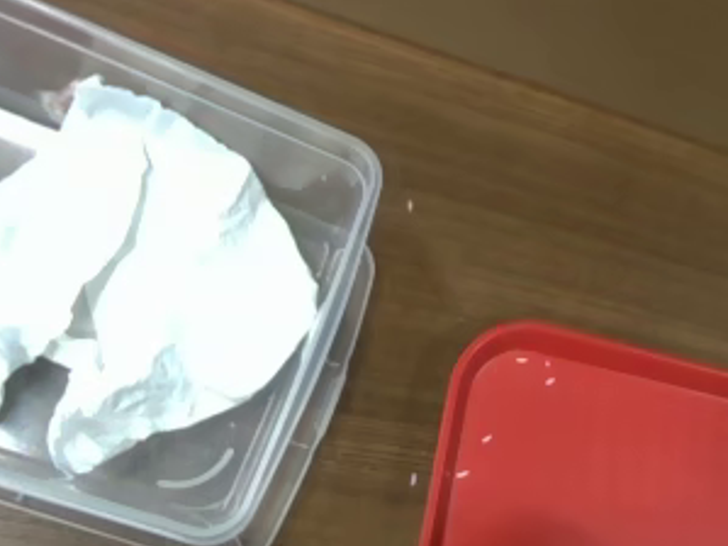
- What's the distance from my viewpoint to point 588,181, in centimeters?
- Around 50.1 cm
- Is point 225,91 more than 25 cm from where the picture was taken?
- Yes
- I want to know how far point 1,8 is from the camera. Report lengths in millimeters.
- Around 375 mm
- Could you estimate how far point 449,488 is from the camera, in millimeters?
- Around 419 mm
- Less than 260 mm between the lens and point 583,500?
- No
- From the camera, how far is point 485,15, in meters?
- Around 0.469 m
